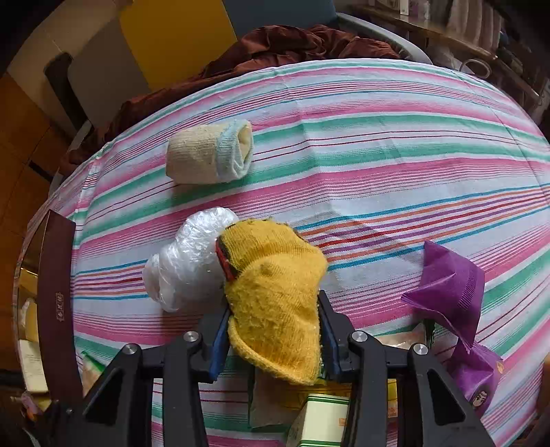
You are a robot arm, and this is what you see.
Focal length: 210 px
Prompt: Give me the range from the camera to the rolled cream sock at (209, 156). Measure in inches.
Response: approx. 5.3 inches

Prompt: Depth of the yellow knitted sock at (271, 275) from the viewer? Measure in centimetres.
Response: approx. 8.4 centimetres

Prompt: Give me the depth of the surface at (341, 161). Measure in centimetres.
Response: approx. 15.0 centimetres

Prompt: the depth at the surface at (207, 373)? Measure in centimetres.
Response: approx. 6.1 centimetres

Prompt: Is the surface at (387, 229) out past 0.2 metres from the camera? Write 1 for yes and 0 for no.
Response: 0

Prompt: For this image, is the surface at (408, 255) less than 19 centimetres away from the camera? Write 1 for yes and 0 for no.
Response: 1

